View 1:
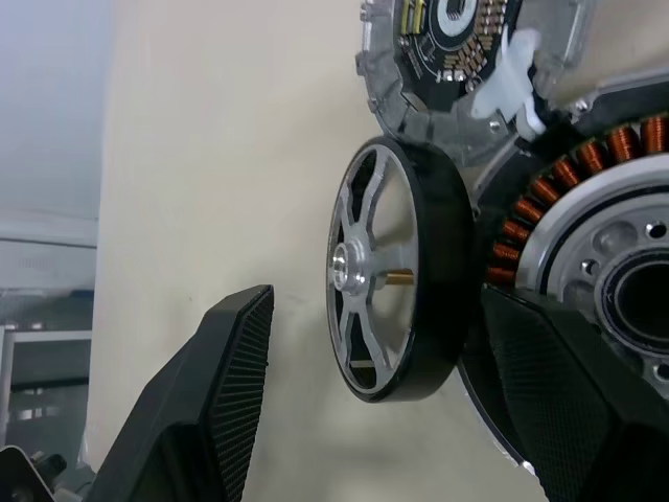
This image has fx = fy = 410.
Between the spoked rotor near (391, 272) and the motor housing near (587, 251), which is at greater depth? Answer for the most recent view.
the spoked rotor
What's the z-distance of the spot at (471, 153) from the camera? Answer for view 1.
12.0 centimetres
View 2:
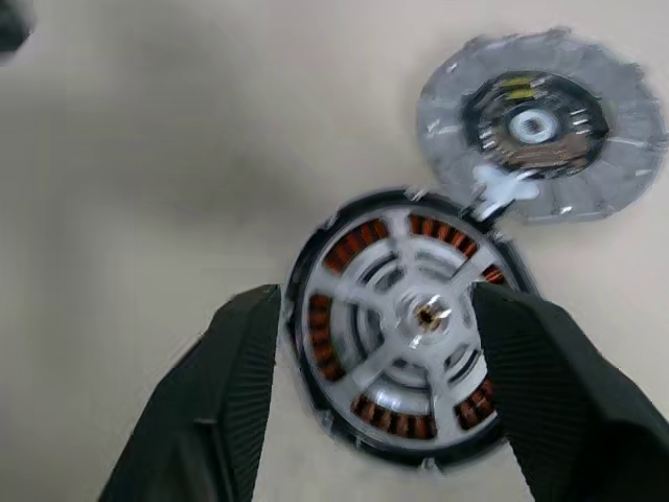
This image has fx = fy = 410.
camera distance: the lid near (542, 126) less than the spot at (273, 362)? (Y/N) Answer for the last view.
N
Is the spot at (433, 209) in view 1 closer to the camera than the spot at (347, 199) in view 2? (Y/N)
Y
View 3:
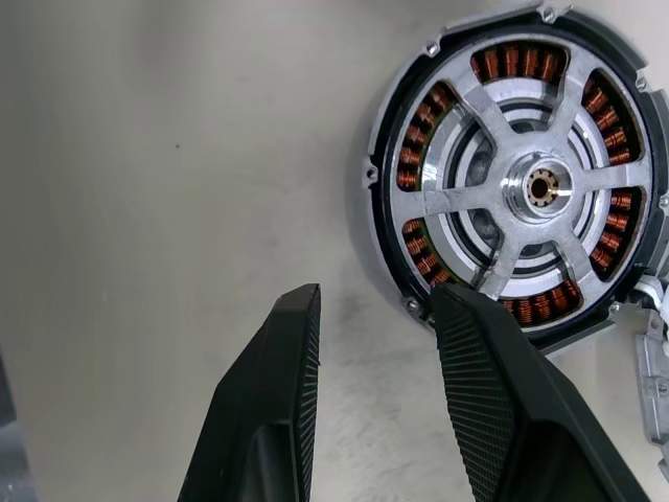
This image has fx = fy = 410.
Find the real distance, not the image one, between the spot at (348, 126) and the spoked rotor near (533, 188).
5.8 centimetres
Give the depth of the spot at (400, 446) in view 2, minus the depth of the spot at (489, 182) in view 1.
2.0 centimetres
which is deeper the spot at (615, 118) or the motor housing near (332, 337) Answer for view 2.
the spot at (615, 118)
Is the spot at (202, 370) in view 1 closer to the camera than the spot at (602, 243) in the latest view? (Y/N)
Y
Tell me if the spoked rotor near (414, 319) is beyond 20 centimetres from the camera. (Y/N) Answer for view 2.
N
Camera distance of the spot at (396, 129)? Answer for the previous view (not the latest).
18.9 centimetres
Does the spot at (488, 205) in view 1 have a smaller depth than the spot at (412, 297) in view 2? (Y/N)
Y
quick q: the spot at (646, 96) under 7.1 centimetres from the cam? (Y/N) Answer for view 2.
N
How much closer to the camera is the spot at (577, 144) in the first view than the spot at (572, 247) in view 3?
2.3 centimetres
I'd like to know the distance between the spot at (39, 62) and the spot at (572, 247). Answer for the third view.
16.1 centimetres
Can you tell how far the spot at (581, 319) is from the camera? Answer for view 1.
7.6 centimetres
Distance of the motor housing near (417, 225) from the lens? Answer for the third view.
12.3 centimetres
